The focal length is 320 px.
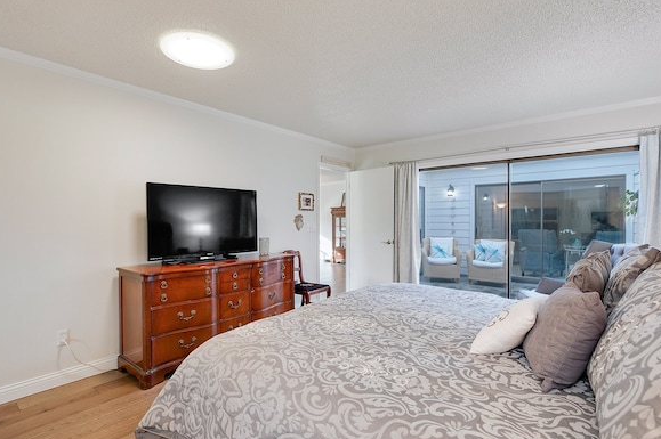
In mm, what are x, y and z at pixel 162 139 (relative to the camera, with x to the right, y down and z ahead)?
(-1614, -766, 3021)

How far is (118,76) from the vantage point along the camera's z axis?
102 inches

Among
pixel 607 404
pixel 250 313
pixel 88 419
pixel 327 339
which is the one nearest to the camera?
pixel 607 404

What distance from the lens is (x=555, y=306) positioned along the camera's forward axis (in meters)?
1.20

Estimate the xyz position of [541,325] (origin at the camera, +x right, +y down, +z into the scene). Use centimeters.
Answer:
(77, 39, 121)

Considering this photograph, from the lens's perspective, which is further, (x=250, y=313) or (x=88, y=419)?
(x=250, y=313)

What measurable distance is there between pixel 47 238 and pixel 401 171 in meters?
4.06

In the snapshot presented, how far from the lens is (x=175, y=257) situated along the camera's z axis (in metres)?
2.86

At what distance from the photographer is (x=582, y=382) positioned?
1121 mm

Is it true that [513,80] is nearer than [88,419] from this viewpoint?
No

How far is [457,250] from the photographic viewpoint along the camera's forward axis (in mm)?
5016

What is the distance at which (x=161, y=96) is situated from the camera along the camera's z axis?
2991 mm

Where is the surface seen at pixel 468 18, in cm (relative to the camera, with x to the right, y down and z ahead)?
(81, -118, 193)

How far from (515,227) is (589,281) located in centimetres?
319

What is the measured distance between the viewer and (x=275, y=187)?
4.10 m

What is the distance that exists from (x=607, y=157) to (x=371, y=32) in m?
3.37

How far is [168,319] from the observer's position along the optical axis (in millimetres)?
2498

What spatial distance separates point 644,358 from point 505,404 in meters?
0.39

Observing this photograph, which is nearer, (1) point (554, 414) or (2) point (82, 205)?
(1) point (554, 414)

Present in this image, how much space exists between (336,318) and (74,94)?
8.79ft

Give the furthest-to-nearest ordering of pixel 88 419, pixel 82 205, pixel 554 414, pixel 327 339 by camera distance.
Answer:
pixel 82 205
pixel 88 419
pixel 327 339
pixel 554 414

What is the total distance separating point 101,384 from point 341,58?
310cm

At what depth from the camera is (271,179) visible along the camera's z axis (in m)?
4.04
